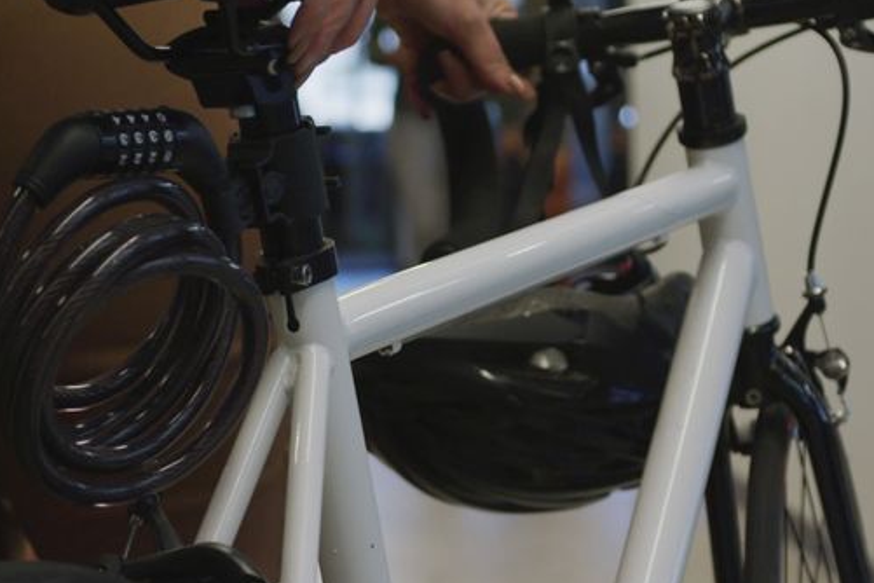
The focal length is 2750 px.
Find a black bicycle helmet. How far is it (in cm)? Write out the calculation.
Pixel: (525, 353)
Opposite edges: (513, 512), (548, 82)
Apparent size = √((548 - 513)² + (512 - 82)²) = 431 px
Real size ≈ 24.7 cm
Depth = focal length · real size / apparent size = 2750 · 24.7 / 431 = 157.6 cm
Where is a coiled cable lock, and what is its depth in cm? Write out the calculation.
Pixel: (107, 266)
Opposite edges: (110, 500), (133, 112)
Apparent size = √((133 - 110)² + (500 - 112)²) = 389 px
Real size ≈ 16.3 cm
Depth = focal length · real size / apparent size = 2750 · 16.3 / 389 = 115.2 cm
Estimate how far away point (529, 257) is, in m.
1.404
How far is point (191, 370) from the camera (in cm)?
119.9
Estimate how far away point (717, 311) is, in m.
1.557
